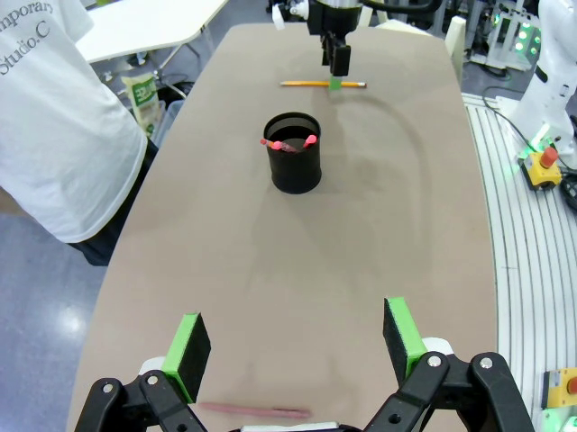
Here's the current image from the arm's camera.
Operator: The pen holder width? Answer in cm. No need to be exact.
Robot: About 7 centimeters.
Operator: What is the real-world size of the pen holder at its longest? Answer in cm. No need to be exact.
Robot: It's 13 centimeters long.
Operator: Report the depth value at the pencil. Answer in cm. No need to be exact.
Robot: Depth: 65 centimeters.
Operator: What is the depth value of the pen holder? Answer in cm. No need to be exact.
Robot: 46 centimeters or so.
